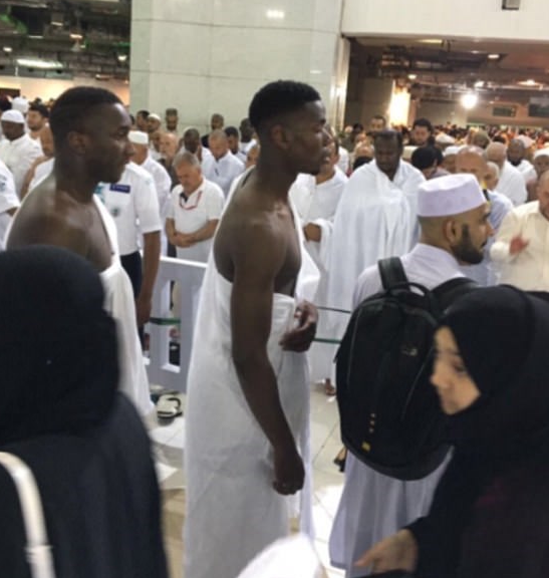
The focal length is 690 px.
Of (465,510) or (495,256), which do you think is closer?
(465,510)

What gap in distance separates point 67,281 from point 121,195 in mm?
3355

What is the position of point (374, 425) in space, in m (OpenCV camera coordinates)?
(0.27, 0.36, 1.84)

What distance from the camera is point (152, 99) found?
36.3 ft

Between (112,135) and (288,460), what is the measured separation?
1.34m

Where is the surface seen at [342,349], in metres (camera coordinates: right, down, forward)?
(0.19, 0.17, 1.94)

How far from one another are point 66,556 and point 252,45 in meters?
10.9

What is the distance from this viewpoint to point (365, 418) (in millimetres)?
1856

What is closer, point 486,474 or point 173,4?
point 486,474

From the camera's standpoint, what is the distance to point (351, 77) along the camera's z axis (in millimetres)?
16682

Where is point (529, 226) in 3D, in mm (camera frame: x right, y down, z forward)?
(1608, -395, 4436)

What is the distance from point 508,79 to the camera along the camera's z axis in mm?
21352

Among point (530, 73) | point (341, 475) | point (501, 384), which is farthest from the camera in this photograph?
point (530, 73)

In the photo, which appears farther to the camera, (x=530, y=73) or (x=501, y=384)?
(x=530, y=73)

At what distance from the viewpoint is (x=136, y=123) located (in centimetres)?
912

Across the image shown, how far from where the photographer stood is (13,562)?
84 cm

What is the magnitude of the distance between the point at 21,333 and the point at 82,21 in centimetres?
1535

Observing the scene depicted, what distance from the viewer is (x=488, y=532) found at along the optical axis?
119cm

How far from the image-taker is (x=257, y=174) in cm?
202

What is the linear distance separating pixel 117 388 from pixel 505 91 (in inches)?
1201

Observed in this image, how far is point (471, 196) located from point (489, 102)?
3286cm

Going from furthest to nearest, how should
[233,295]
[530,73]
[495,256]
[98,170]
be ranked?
1. [530,73]
2. [495,256]
3. [98,170]
4. [233,295]

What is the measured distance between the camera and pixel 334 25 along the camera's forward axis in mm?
10899
